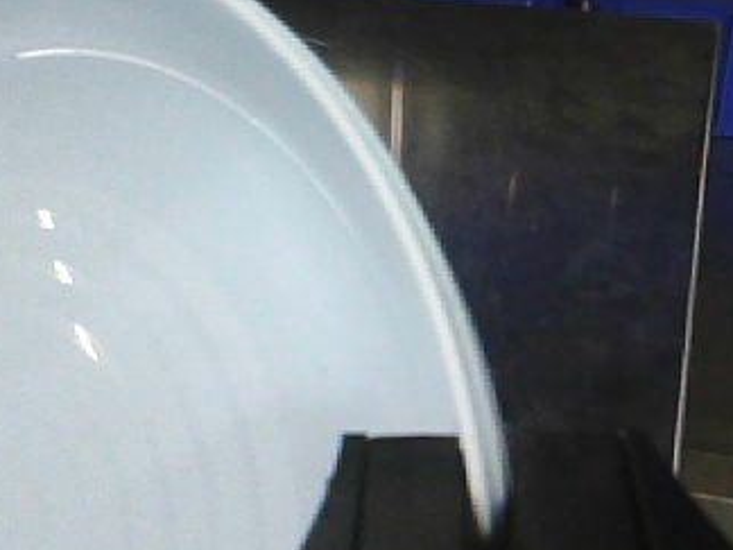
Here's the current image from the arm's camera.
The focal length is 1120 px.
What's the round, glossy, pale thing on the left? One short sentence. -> It's a pale plate or shallow bowl.
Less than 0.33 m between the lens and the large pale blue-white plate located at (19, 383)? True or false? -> True.
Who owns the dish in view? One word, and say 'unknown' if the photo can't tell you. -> Unknown
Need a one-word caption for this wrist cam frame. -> Dishware
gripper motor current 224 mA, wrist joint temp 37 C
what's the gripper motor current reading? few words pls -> 224 mA
